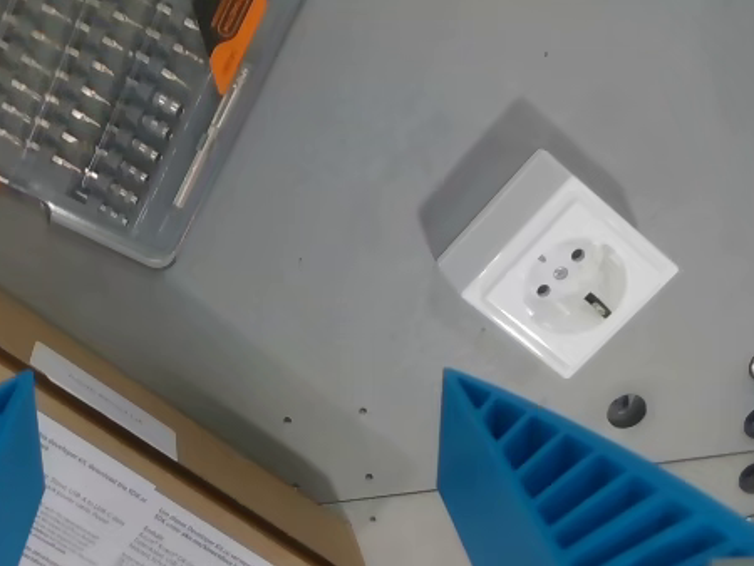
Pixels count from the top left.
Question: To look directly at the white socket, should a person sharing the camera's viewpoint turn left or right?
Answer: right

Question: If the hand sits mid-frame, which side of it, left or right, has less room to spare because of the white socket?
Answer: right

